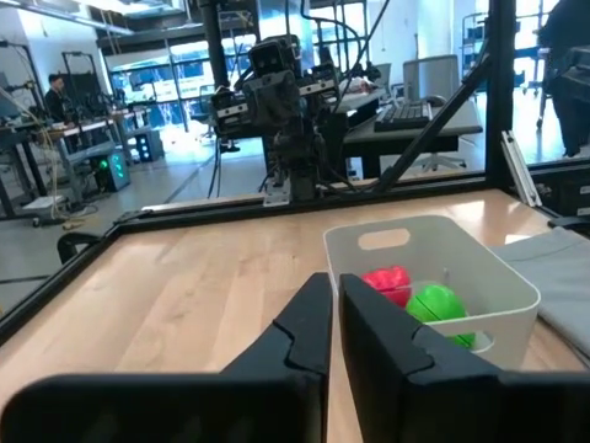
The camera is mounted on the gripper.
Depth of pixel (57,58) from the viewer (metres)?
4.21 metres.
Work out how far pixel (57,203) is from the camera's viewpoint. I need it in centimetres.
364 centimetres.
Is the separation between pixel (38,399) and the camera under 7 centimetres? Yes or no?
Yes.
